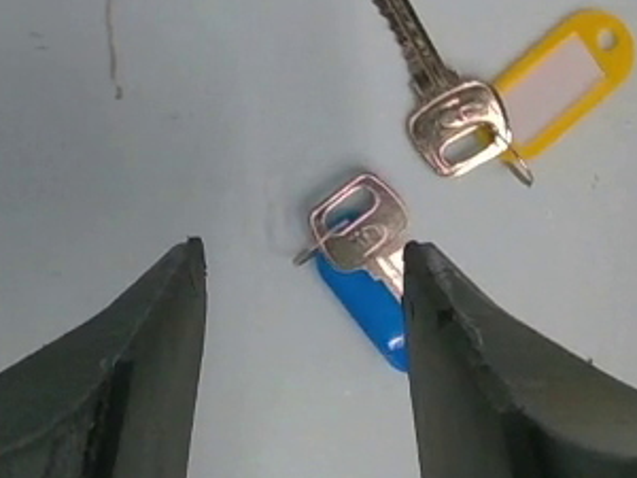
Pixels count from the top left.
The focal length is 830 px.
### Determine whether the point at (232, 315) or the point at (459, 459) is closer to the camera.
the point at (459, 459)

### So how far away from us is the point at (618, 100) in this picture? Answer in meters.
0.219 meters

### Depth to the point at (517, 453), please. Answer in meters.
0.074 meters

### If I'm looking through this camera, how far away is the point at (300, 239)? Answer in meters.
0.216 meters

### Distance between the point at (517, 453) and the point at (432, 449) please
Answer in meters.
0.052 meters

